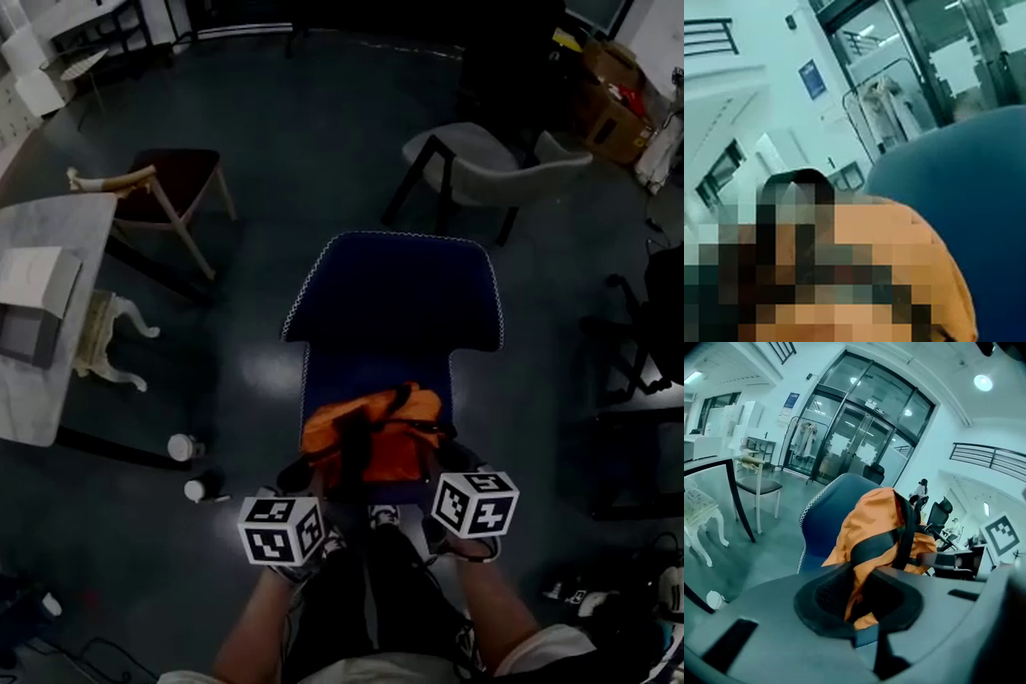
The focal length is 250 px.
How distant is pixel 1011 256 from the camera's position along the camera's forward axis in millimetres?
270

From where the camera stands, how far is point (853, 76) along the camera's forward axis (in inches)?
138.87

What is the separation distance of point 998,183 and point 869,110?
282.8 cm

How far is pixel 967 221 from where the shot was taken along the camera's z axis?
30.7 cm

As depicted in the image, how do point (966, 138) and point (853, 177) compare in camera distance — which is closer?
point (966, 138)

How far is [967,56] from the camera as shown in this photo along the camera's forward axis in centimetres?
259.9

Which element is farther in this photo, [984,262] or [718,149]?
[718,149]

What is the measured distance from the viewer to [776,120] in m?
4.033

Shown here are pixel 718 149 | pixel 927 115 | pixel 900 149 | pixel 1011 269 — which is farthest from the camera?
pixel 718 149

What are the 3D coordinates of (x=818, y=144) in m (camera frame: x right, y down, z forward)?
(-0.513, -0.377, 3.729)

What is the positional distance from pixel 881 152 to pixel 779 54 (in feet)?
6.555

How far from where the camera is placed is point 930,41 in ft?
9.176

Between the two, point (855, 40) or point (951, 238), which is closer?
point (951, 238)

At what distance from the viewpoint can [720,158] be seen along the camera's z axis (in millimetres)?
5557

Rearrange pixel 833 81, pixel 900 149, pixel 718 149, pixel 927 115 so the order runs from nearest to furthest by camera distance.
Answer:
pixel 900 149
pixel 927 115
pixel 833 81
pixel 718 149

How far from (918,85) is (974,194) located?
9.424ft

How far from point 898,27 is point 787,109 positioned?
188.6cm

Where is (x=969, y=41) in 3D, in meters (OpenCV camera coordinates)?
(1.156, -1.496, 2.549)

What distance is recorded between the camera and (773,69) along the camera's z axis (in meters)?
3.758

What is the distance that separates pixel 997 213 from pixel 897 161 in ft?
0.543

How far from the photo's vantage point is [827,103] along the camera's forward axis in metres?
3.456

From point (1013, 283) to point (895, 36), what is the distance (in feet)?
10.886

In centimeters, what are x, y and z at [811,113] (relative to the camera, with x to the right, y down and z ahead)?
(-61.7, -79.8, 364.4)
